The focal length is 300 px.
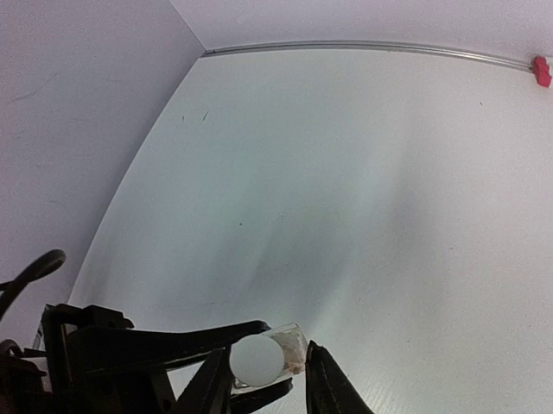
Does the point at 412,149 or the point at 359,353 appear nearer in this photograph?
the point at 359,353

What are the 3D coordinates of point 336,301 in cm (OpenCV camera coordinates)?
(7.6, 10.8, 32.7)

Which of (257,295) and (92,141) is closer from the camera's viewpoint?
(257,295)

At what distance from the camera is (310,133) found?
440 millimetres

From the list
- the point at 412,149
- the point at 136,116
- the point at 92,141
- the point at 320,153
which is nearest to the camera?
the point at 412,149

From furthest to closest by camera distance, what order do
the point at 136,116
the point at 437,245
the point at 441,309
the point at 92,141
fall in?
the point at 136,116
the point at 92,141
the point at 437,245
the point at 441,309

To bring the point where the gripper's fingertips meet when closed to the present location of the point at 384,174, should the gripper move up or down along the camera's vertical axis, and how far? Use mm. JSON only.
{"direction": "up", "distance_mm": 94}

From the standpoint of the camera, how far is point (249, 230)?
412mm

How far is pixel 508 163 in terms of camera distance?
0.972ft

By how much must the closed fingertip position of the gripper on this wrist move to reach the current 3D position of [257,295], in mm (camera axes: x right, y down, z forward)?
(-19, 60, 274)

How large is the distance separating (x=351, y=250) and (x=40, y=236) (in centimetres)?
57.1

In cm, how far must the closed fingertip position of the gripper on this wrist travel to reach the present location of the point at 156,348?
4.8

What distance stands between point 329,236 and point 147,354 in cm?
28.9

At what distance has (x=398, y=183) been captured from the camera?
35.2cm

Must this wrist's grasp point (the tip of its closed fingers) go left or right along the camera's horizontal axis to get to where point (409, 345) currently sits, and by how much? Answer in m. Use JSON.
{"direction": "right", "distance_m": 0.147}

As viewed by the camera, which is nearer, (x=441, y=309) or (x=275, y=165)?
(x=441, y=309)

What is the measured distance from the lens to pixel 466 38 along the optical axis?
38.1cm

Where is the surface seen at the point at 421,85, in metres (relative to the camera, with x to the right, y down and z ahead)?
(0.233, -0.189, 0.394)

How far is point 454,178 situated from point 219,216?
33.2 cm

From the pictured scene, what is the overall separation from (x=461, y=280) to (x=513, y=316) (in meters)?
0.078

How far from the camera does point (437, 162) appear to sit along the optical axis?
341 mm

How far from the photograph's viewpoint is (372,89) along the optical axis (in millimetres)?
428

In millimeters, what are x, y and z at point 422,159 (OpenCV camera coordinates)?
(199, -62, 350)

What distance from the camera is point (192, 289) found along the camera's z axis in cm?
41.1

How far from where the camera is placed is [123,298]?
45.8cm

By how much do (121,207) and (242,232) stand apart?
1.000 ft

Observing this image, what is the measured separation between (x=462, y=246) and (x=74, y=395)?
36.5cm
